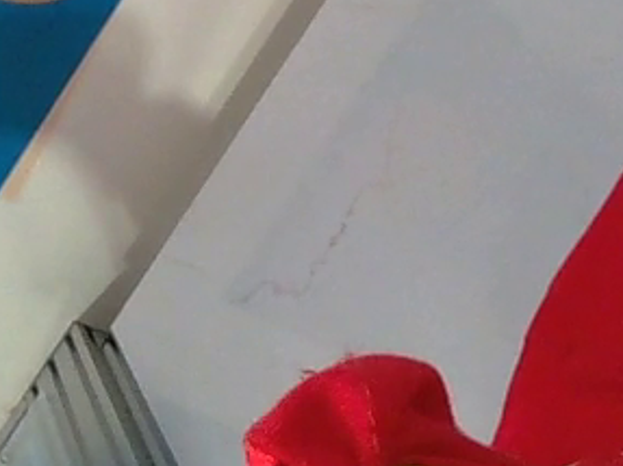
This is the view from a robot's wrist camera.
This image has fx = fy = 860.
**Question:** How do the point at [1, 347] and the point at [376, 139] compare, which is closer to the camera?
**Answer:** The point at [376, 139].

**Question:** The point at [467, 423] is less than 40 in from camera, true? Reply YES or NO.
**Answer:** YES.

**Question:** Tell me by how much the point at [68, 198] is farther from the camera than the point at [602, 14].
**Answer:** 11.2 in.

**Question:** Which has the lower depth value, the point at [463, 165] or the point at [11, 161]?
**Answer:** The point at [463, 165].

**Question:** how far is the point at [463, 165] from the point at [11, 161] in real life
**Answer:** 15.9 in.

